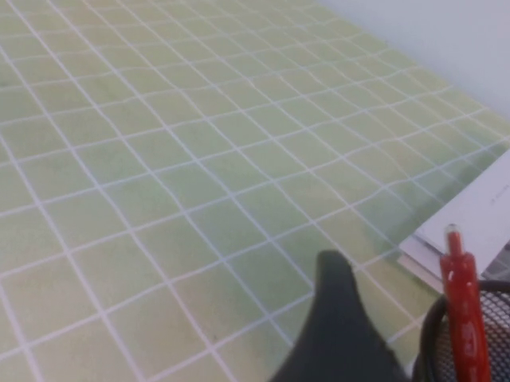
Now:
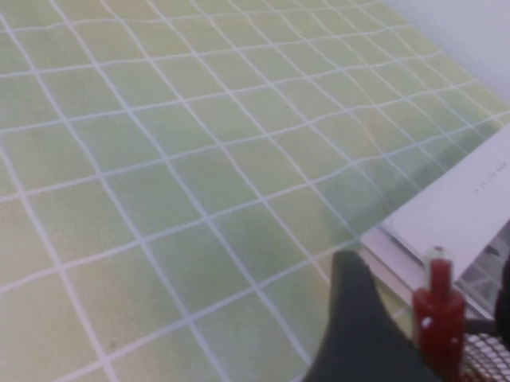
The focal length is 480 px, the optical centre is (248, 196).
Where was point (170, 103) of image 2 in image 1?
[227, 151]
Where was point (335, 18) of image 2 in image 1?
[354, 67]
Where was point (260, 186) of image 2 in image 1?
[310, 211]
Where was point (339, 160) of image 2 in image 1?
[372, 186]
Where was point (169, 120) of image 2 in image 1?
[229, 165]
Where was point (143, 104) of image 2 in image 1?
[207, 155]
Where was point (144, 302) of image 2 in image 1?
[233, 305]
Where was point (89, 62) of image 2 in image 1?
[161, 126]
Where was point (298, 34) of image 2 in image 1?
[323, 85]
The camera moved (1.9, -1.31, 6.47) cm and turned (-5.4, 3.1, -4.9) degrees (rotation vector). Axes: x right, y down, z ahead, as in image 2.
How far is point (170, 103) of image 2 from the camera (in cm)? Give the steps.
In image 1: (227, 151)
Lens distortion: small
With the camera's turn undone = (227, 151) rotated by (5.4, -3.1, 4.9) degrees = (206, 102)
Shift in x = 206 − 170 = 36 px
Pixels from centre = 206 − 248 = -42 px
Depth = (focal length × move right − pixels from centre × move ahead) ÷ shift = (480 × 1.9 − (-42) × 6.47) ÷ 36 = (912 − (-271.74)) ÷ 36 = 1183.74 ÷ 36 = 32.9 cm
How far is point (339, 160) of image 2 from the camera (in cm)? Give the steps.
In image 1: (372, 186)
Lens distortion: small
With the camera's turn undone = (372, 186) rotated by (5.4, -3.1, 4.9) degrees = (348, 150)
Shift in y = 150 − 160 = -10 px
Pixels from centre = 150 − 196 = -46 px
Depth = (focal length × move down − pixels from centre × move ahead) ÷ shift = (480 × (-1.31) − (-46) × 6.47) ÷ (-10) = (-628.8 − (-297.62)) ÷ (-10) = -331.18 ÷ (-10) = 33.1 cm
